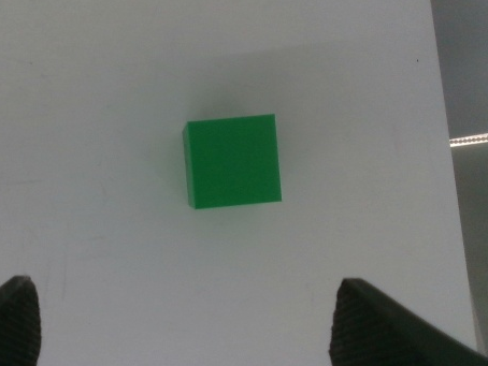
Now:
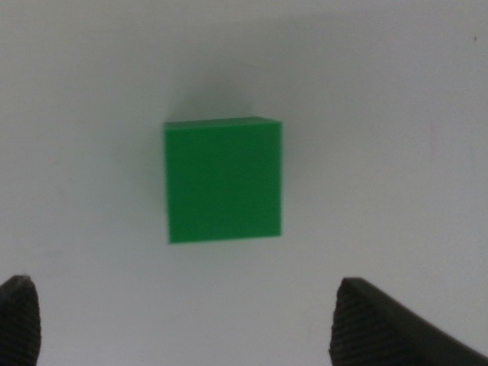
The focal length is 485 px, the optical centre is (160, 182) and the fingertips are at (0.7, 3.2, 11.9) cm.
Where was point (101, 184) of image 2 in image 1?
[135, 180]
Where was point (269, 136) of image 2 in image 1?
[266, 124]
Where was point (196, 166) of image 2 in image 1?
[213, 148]
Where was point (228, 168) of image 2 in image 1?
[237, 149]
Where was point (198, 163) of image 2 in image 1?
[214, 146]
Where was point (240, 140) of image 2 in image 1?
[245, 127]
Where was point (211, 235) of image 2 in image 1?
[227, 201]
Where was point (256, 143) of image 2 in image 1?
[257, 129]
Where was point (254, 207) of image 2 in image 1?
[259, 179]
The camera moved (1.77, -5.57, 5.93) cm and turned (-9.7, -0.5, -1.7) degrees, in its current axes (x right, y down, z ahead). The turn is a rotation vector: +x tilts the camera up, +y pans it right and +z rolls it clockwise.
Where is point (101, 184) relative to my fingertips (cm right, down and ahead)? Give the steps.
Same point in image 1: (135, 180)
Lens distortion: small
Corrected for the turn = (135, 180) rotated by (9.7, 0.5, 1.7) degrees = (140, 96)
Parallax in y = 96 - 184 = -88 px
Pixels from centre = 96 - 182 = -86 px
Depth = (focal length × move down - pixels from centre × move ahead) / parallax = (485 × (-5.57) - (-86) × 5.93) / (-88) = (-2701.45 - (-509.98)) / (-88) = -2191.47 / (-88) = 24.9 cm
Right of the camera = (x - centre x) × depth / focal length = (101 - 160) × 24.9 / 485 = -3.0 cm
Down from the camera = (y - centre y) × depth / focal length = (184 - 182) × 24.9 / 485 = 0.1 cm
From the fingertips = (right, down, depth) - fingertips = (-3.0, 0.1, 24.9) - (0.7, 3.2, 11.9) = (-3.7, -3.1, 13.0) cm
Between the fingers? no
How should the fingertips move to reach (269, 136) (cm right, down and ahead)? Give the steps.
Same point in image 1: (266, 124)
Lens distortion: small
Corrected for the turn = (266, 124) rotated by (9.7, 0.5, 1.7) degrees = (277, 41)
Parallax in y = 41 - 136 = -95 px
Pixels from centre = 41 - 182 = -141 px
Depth = (focal length × move down - pixels from centre × move ahead) / parallax = (485 × (-5.57) - (-141) × 5.93) / (-95) = (-2701.45 - (-836.13)) / (-95) = -1865.32 / (-95) = 19.6 cm
Right of the camera = (x - centre x) × depth / focal length = (269 - 160) × 19.6 / 485 = 4.4 cm
Down from the camera = (y - centre y) × depth / focal length = (136 - 182) × 19.6 / 485 = -1.9 cm
From the fingertips = (right, down, depth) - fingertips = (4.4, -1.9, 19.6) - (0.7, 3.2, 11.9) = (3.7, -5.1, 7.7) cm
Between the fingers? no
